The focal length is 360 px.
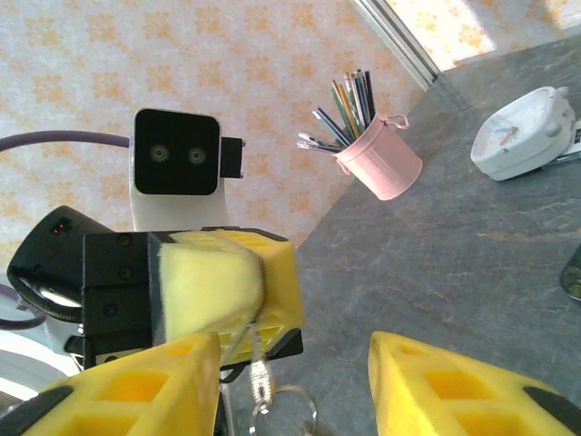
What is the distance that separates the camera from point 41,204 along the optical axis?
0.648 m

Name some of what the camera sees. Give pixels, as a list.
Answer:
- metal key ring [292, 411]

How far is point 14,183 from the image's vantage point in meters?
0.631

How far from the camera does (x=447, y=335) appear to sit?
332 mm

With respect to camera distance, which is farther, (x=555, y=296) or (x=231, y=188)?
(x=231, y=188)

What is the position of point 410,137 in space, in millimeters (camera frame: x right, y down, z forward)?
(213, -141, 646)

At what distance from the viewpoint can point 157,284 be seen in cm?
12.4

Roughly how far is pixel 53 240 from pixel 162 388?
191mm

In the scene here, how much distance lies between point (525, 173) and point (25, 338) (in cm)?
49.6

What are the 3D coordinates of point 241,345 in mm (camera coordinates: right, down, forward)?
(-18, 45, 121)

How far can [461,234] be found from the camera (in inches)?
15.73

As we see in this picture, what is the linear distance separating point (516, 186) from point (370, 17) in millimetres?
525

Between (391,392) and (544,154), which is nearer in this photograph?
(391,392)

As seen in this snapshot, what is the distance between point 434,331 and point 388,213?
22.8 centimetres

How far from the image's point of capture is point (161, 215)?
0.180 m

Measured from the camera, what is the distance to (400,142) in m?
0.538

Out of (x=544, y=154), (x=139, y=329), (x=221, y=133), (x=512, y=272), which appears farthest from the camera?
(x=544, y=154)

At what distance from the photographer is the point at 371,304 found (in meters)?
0.440
